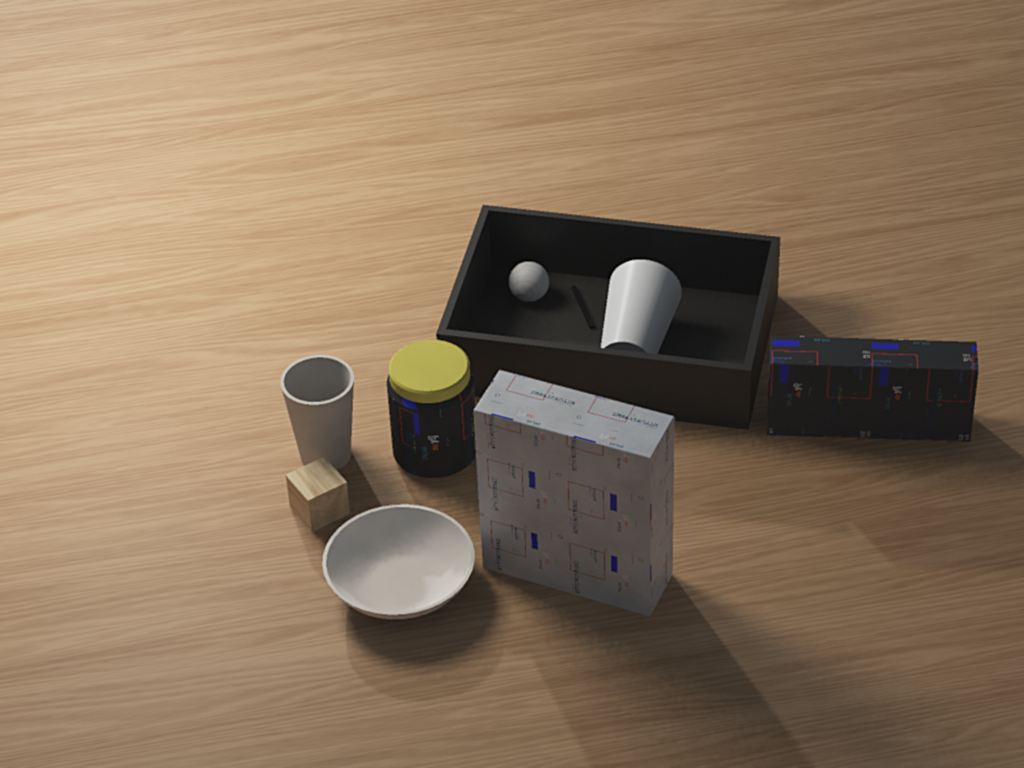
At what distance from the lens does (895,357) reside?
2361mm

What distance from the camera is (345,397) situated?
2.35 meters

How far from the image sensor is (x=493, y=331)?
254.1cm

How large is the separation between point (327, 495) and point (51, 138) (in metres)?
0.69

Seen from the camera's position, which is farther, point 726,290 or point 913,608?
point 726,290

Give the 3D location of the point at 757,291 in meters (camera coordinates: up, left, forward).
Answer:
(0.092, -0.245, 2.564)

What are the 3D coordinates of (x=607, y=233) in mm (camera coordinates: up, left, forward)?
(150, -95, 2555)

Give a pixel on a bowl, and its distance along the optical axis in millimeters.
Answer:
(398, 561), 2310 millimeters

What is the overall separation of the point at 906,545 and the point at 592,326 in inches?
16.13

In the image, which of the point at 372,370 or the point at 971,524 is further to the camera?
the point at 372,370

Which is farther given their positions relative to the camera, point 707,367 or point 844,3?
point 844,3

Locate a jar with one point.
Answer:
(431, 409)

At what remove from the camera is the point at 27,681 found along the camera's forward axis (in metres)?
2.22

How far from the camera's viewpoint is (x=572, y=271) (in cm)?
259.8

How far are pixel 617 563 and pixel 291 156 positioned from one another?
75.1cm

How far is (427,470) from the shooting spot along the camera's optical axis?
237.9 cm

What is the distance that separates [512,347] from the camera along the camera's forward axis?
242.2 centimetres

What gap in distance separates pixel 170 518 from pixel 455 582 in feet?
0.93

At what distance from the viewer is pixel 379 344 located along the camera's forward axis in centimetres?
253.7
